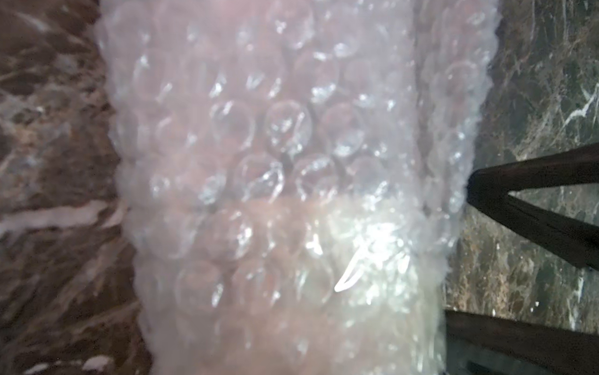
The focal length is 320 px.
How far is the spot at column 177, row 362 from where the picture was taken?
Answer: approx. 2.9 inches
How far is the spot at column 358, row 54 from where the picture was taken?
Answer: approx. 2.5 inches
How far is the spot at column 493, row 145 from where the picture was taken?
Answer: approx. 7.5 inches
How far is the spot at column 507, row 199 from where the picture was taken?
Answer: approx. 4.9 inches
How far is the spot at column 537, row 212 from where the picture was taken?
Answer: approx. 4.8 inches
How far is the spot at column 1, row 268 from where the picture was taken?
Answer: approx. 3.2 inches
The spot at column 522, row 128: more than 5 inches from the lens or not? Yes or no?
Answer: yes
